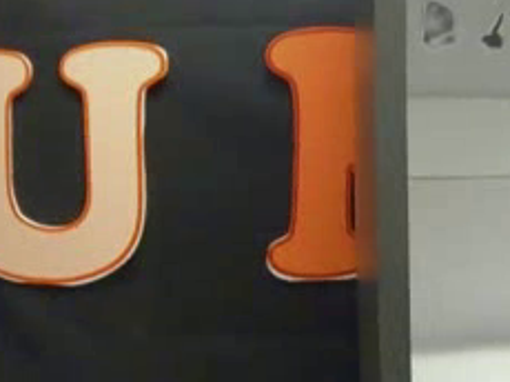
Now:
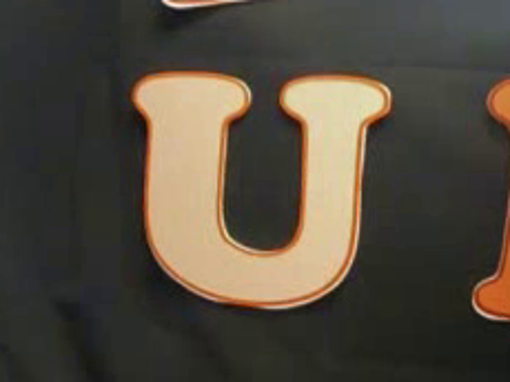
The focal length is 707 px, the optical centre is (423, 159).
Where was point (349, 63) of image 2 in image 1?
[127, 28]
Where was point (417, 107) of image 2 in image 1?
[197, 68]
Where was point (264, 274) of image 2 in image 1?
[59, 250]
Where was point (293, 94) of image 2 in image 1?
[73, 64]
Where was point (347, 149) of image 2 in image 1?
[127, 116]
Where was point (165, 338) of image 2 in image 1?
out of view
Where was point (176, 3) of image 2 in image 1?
out of view
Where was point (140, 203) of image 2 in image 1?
out of view
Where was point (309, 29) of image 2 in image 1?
out of view
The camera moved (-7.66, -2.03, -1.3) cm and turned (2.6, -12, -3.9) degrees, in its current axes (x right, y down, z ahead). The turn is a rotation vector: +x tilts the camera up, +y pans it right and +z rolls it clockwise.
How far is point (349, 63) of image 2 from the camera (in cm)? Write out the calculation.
Same point in image 1: (127, 28)
Lens distortion: too large to triangulate
Depth ~ 79.6 cm
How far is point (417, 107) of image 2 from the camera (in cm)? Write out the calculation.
Same point in image 1: (197, 68)
Lens distortion: too large to triangulate
Depth ~ 77.7 cm
